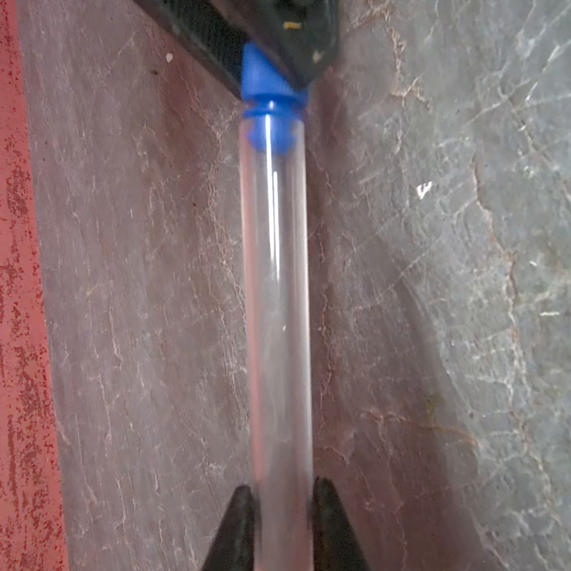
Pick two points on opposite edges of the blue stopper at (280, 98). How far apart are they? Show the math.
True size ≈ 1.5 cm
Opposite edges: (242, 97), (307, 99)
Apparent size = √((307 − 242)² + (99 − 97)²) = 65 px
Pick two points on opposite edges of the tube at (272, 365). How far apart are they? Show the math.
True size ≈ 1.4 cm
Opposite edges: (248, 366), (310, 364)
Apparent size = √((310 − 248)² + (366 − 364)²) = 62 px
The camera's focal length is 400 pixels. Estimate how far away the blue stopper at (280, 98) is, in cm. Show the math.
Depth = focal length × true size ÷ apparent size = 400 × 1.5 ÷ 65 = 9.2 cm
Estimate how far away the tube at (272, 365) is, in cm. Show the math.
Depth = focal length × true size ÷ apparent size = 400 × 1.4 ÷ 62 = 9.0 cm
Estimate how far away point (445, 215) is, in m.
0.131
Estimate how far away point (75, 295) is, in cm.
36.1
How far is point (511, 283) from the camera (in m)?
0.119
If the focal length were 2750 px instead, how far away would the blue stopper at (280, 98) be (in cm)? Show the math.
Depth = focal length × true size ÷ apparent size = 2750 × 1.5 ÷ 65 = 63.5 cm
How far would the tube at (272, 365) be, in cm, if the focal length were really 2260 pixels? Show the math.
Depth = focal length × true size ÷ apparent size = 2260 × 1.4 ÷ 62 = 51.0 cm
